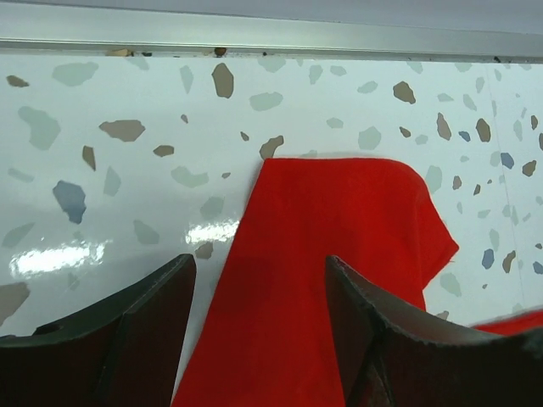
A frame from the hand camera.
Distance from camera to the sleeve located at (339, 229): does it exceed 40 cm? no
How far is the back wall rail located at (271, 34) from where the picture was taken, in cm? around 21.5 cm
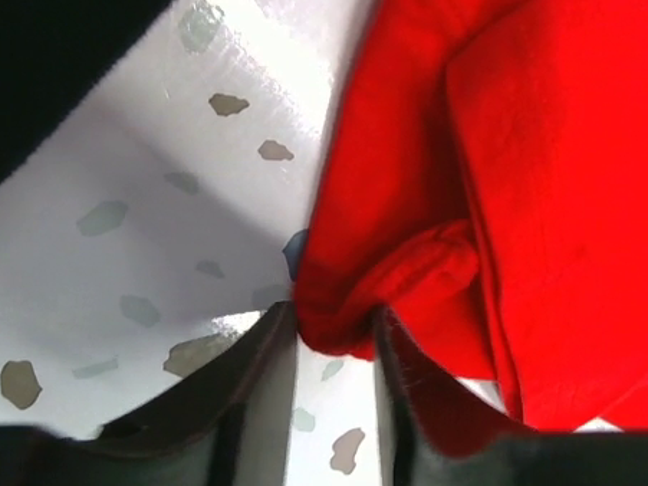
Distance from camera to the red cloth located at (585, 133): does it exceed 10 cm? yes
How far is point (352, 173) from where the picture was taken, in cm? around 14.6 cm
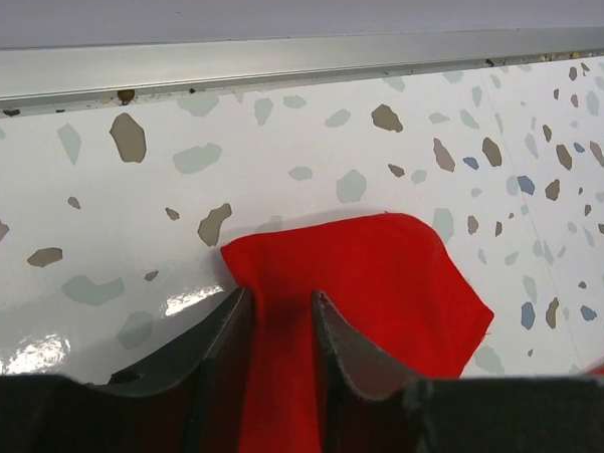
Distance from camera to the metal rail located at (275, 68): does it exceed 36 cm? no
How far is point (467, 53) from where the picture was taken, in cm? around 25.4 cm
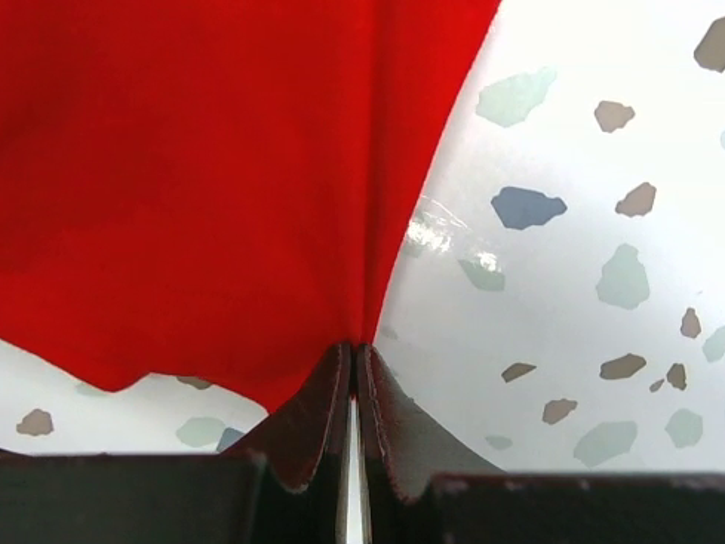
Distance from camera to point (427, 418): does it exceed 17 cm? no
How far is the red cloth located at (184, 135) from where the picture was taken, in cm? around 13.5 cm
